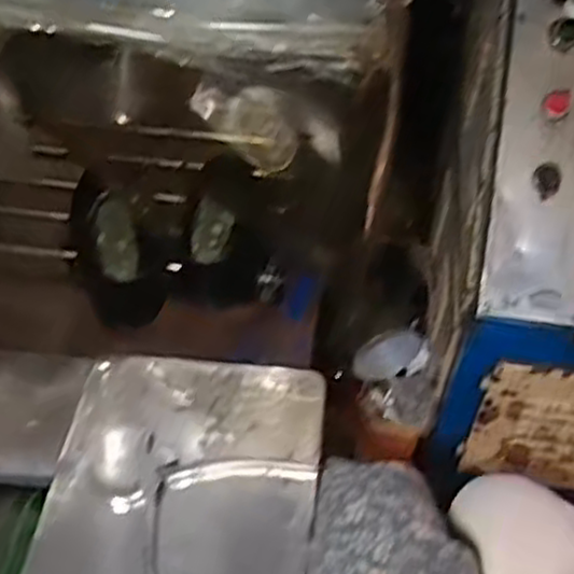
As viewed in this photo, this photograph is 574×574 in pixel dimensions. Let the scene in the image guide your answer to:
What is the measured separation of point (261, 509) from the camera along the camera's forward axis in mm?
696

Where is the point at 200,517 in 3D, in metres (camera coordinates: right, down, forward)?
(-0.072, 0.193, 0.687)

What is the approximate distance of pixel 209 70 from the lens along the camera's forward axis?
678 millimetres

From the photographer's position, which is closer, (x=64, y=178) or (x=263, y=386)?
(x=263, y=386)

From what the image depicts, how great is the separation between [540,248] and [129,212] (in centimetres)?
50.7

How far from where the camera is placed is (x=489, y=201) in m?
1.013

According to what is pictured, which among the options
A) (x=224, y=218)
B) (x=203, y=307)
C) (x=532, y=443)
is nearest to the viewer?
(x=224, y=218)

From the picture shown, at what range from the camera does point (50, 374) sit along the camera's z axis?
78.6 centimetres

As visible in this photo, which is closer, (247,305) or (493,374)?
(247,305)

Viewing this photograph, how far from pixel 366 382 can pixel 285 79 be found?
0.689 meters

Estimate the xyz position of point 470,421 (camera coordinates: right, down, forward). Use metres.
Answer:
(0.269, 0.198, 1.187)

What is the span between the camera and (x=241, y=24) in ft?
2.089

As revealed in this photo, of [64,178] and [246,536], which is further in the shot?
[64,178]

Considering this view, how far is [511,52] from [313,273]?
0.365 m

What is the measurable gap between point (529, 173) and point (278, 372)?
45.3cm

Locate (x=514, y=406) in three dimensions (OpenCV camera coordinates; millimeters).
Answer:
(320, 169, 1134)

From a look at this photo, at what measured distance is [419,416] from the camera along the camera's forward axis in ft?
4.003

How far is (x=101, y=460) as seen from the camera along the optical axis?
725 millimetres

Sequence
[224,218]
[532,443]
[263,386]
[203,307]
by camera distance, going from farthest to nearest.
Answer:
[532,443]
[203,307]
[224,218]
[263,386]

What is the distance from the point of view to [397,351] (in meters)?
1.284

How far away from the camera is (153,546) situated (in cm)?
66.8

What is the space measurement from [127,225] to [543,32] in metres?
0.559

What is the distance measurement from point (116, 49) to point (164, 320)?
0.397m
